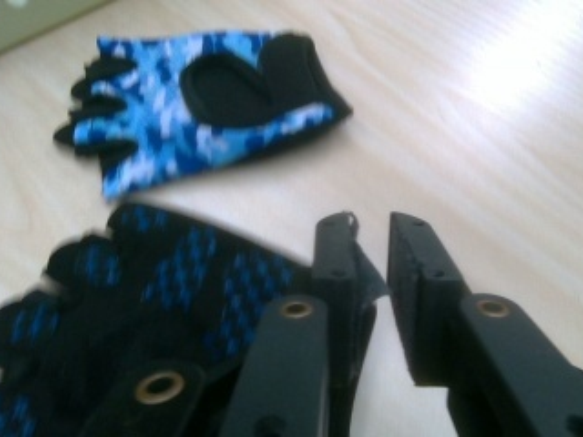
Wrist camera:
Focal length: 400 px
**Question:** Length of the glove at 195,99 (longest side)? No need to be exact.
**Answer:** It comes to about 12 cm.

